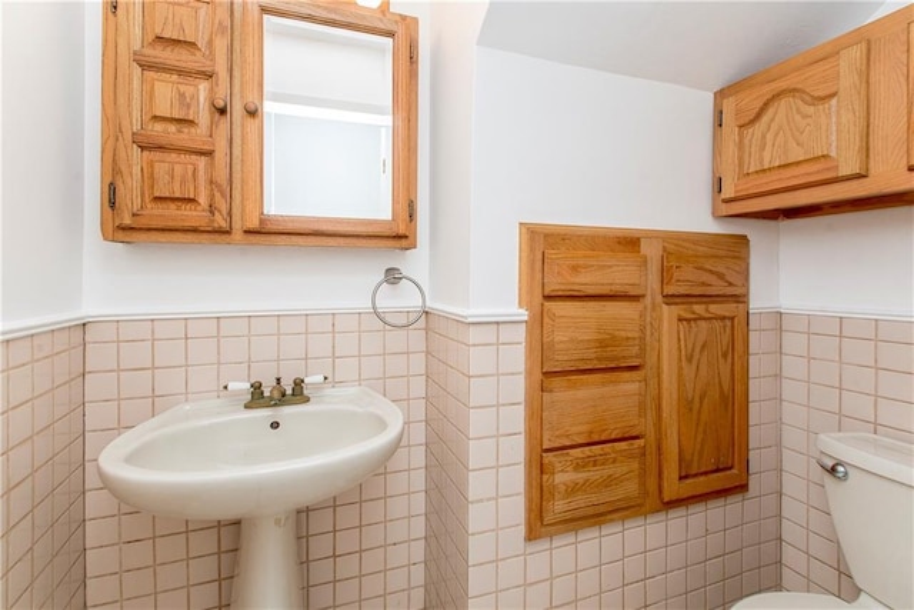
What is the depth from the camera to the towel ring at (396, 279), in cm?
143.2
